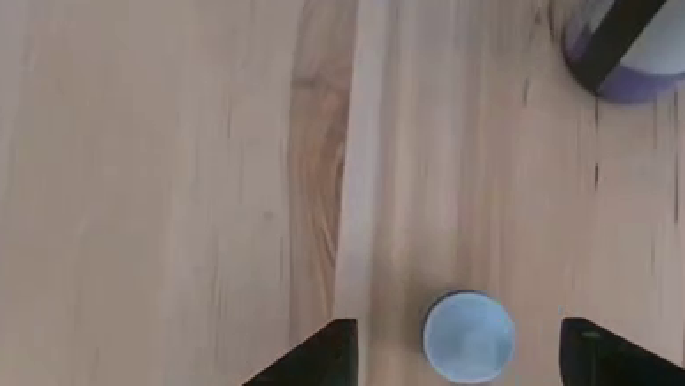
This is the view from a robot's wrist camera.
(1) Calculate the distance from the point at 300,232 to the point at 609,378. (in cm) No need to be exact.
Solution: About 9 cm apart.
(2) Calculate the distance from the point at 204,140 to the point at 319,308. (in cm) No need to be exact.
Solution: About 5 cm apart.
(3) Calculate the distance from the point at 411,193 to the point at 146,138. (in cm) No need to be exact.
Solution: About 7 cm apart.
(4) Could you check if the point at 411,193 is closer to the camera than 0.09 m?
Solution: No
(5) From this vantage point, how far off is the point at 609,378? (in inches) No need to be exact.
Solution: I'd estimate 3 in.
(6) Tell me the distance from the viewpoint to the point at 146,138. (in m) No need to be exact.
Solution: About 0.16 m.
